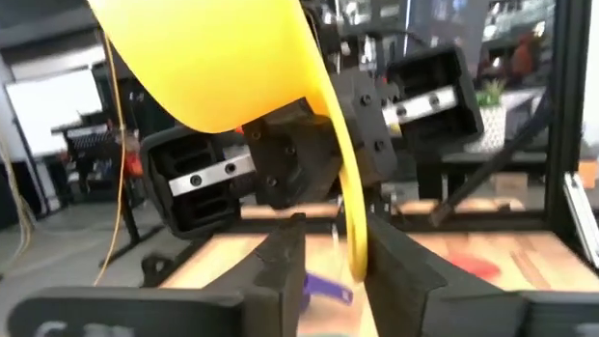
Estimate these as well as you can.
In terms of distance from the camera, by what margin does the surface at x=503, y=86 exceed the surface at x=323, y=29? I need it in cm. Something like 70.5 cm.
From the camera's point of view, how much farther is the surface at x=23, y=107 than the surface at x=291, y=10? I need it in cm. 373.2 cm more distance.
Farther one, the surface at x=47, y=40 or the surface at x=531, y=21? The surface at x=47, y=40 is further away.
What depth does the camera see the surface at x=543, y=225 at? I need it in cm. Around 57.5 cm.
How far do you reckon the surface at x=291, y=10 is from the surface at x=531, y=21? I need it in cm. ~391.2 cm
